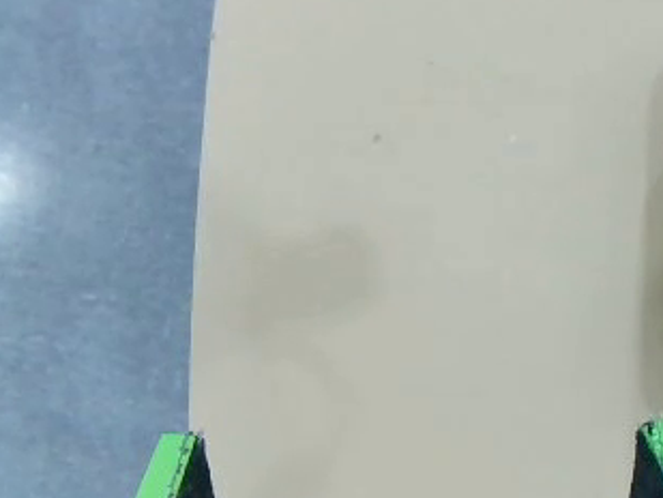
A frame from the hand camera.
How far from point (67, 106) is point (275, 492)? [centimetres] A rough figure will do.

101 centimeters or so.

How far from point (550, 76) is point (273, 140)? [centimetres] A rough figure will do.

13 centimeters or so.

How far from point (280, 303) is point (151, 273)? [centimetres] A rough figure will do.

94 centimeters or so.

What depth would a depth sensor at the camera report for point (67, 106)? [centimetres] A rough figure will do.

I'd say 123 centimeters.

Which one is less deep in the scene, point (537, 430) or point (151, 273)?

Looks like point (537, 430).

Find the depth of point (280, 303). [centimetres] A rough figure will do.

About 35 centimeters.

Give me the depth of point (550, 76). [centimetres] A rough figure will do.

Estimated at 34 centimeters.

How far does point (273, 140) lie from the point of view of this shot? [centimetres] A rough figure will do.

It's about 34 centimeters away.

